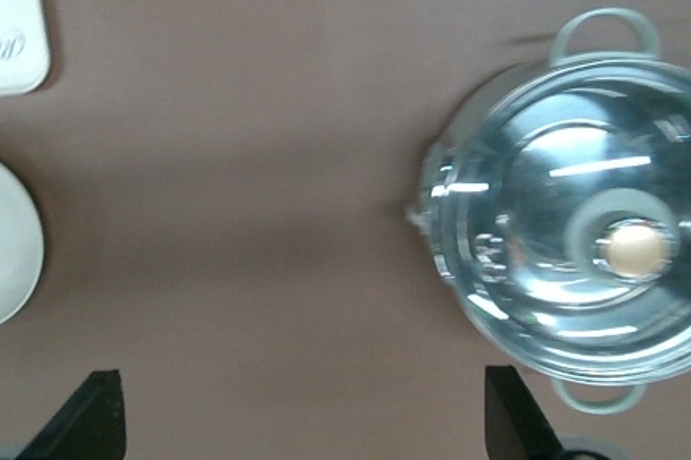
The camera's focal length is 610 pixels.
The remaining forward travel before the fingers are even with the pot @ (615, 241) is 224 mm.
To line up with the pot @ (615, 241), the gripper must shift right.
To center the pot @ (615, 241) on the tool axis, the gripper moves 186 mm to the right and 21 mm down.
